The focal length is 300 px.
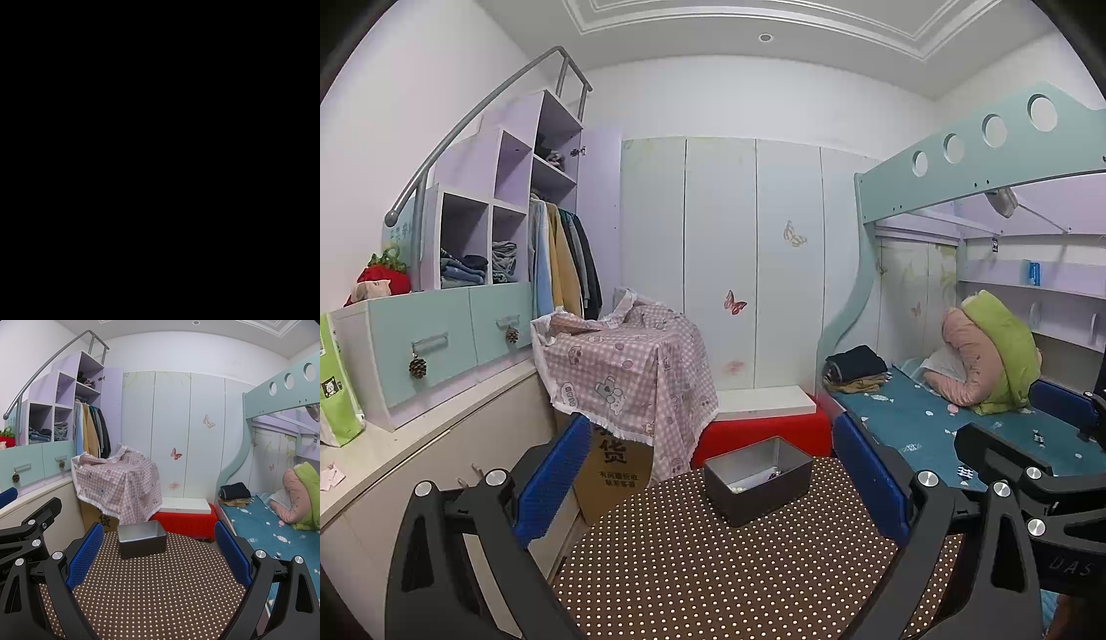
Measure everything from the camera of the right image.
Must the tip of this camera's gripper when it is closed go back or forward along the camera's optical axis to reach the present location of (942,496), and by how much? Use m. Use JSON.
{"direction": "back", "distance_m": 0.079}

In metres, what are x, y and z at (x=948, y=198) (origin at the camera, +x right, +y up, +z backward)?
(0.891, 0.500, -0.821)

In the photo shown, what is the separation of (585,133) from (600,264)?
80.4 centimetres

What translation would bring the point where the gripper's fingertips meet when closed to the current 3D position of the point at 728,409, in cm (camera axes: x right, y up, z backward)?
(6.7, -36.1, -133.9)

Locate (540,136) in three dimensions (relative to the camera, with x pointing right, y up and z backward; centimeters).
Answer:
(-83.7, 93.1, -105.6)

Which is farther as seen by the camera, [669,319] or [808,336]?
[808,336]

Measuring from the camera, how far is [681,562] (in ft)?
0.97

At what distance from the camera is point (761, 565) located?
28.7cm

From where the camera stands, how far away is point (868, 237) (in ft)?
5.27

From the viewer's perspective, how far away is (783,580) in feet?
0.85

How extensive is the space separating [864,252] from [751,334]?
2.790ft

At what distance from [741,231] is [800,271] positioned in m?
0.40

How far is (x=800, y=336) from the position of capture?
1729mm

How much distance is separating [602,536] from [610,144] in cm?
177.6

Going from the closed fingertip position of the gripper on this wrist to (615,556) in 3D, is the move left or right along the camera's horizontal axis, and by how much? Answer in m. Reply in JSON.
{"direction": "left", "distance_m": 0.128}

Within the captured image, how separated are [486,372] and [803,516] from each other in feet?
3.12

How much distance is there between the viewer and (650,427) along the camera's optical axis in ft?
3.00

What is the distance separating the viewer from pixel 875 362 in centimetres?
149.3

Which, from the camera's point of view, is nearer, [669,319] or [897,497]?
[897,497]

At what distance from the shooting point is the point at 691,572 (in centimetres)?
27.9

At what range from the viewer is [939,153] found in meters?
0.79

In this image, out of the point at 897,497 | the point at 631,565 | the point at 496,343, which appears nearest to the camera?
the point at 897,497

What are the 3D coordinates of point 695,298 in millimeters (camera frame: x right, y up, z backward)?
(-109, 174, -1670)

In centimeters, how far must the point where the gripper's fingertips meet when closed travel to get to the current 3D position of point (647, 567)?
31.0

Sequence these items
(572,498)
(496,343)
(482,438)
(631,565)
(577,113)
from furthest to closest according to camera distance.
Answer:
(577,113)
(572,498)
(496,343)
(482,438)
(631,565)

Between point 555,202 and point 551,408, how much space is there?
1146 millimetres
